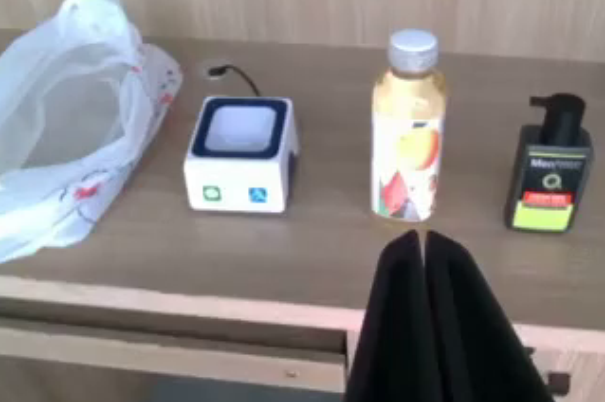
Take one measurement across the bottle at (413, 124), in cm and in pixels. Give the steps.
Real size ~ 6.0 cm
Endpoints: (372, 121), (442, 127)
Size in the image = sqrt((442 - 372)**2 + (127 - 121)**2) = 70 px
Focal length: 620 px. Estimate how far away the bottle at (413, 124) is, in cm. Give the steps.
Distance = focal length * real size / size in the image = 620 * 6.0 / 70 = 53.1 cm
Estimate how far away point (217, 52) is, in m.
0.845
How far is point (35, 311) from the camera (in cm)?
64.5
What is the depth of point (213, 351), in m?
0.620
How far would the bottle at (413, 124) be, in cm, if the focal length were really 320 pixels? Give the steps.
Distance = focal length * real size / size in the image = 320 * 6.0 / 70 = 27.4 cm
